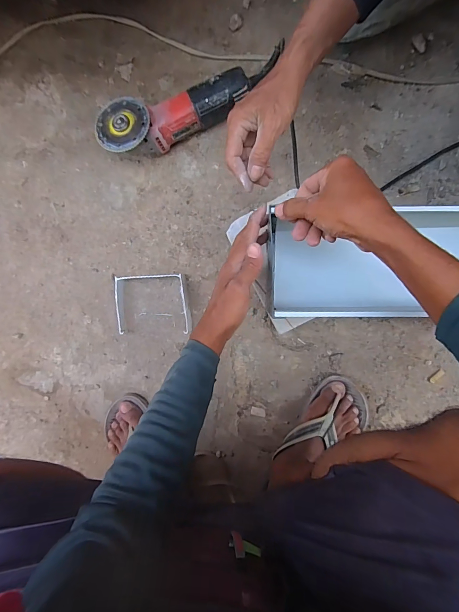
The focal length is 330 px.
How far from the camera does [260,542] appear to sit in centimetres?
35.4

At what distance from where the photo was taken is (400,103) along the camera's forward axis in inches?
22.41

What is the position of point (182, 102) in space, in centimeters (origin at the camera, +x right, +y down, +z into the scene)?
(-7.8, -33.8, 55.2)

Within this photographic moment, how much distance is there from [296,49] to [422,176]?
13.22 inches

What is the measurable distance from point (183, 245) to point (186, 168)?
140 mm

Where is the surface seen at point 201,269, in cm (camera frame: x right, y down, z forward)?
(-5.2, -6.9, 61.6)

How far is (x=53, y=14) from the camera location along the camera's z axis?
0.629 meters

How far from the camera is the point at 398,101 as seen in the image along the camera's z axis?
0.570 m

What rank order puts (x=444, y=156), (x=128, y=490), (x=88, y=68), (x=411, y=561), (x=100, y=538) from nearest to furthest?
1. (x=411, y=561)
2. (x=100, y=538)
3. (x=128, y=490)
4. (x=444, y=156)
5. (x=88, y=68)

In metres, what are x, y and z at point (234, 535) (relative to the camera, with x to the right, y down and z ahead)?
(0.006, 0.250, 0.362)

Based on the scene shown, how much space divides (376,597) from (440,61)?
748 millimetres

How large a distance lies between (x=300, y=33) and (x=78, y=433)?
0.739 meters

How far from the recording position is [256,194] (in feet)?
1.977

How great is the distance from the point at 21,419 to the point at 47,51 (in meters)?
0.719

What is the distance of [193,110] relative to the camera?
1.814 feet

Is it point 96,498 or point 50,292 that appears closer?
point 96,498

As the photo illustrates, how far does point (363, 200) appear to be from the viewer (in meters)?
0.324

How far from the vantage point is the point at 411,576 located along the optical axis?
24.5cm

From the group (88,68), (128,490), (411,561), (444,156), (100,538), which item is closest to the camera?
(411,561)

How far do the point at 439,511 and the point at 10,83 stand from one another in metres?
0.894

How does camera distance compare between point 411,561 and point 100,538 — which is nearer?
point 411,561

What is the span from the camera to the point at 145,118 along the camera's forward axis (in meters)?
0.542
